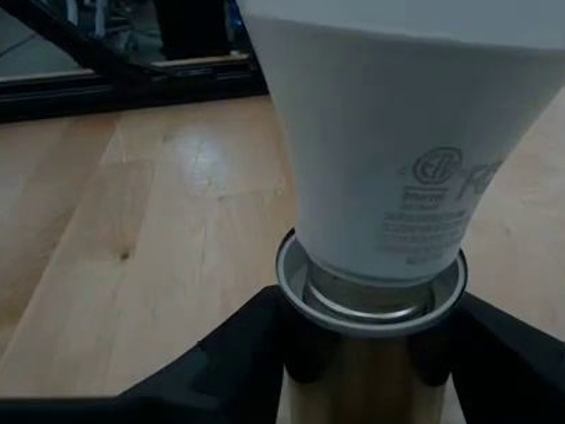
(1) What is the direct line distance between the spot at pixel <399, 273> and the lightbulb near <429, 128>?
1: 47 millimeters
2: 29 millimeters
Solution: 2
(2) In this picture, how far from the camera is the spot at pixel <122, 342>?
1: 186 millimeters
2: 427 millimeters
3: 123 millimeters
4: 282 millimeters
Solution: 1
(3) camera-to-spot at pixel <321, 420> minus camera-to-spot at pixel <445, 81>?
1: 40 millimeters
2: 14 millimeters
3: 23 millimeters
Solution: 1
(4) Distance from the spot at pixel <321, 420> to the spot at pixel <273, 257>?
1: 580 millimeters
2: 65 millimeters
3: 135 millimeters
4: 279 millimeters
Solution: 3
